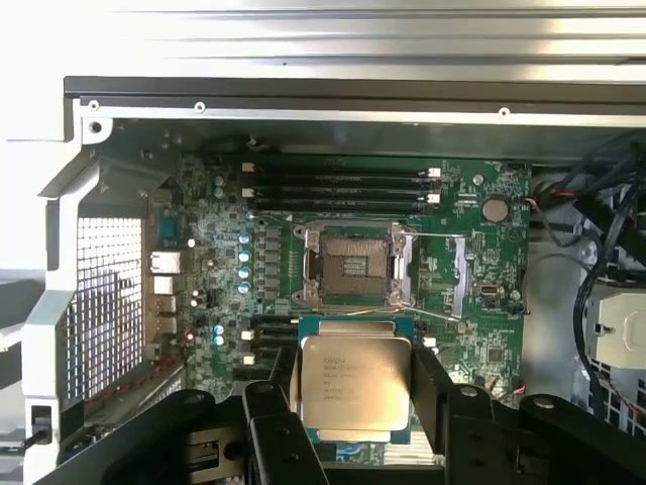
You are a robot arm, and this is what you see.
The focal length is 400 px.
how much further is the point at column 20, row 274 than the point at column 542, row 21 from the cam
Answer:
~194 millimeters
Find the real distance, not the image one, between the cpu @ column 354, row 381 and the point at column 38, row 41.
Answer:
~207 millimeters
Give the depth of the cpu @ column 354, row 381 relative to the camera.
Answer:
~138 millimeters
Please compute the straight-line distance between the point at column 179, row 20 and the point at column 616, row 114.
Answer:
~201 millimeters
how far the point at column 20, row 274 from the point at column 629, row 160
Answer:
~522 millimeters
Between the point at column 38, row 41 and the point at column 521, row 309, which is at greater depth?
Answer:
the point at column 521, row 309
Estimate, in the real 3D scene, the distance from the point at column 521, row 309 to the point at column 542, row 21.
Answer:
~232 millimeters
